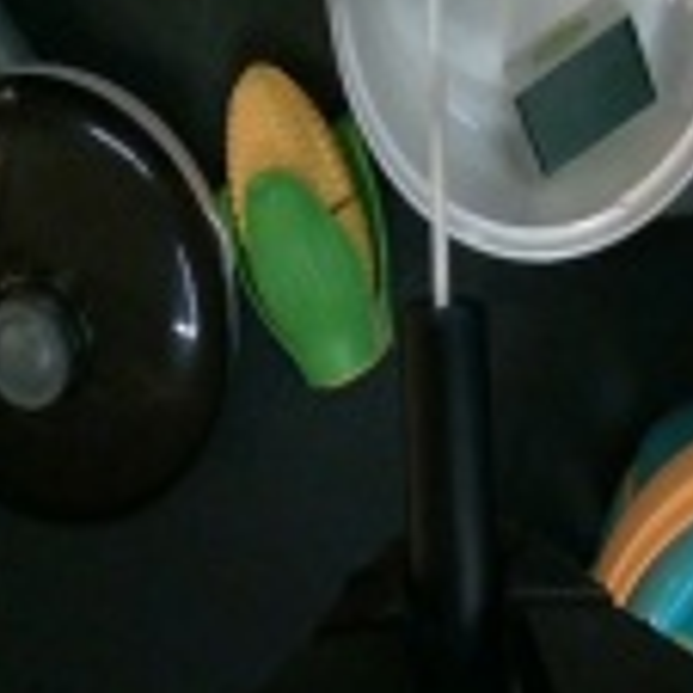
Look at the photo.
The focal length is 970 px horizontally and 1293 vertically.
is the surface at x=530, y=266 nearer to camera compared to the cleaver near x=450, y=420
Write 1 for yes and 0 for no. 0
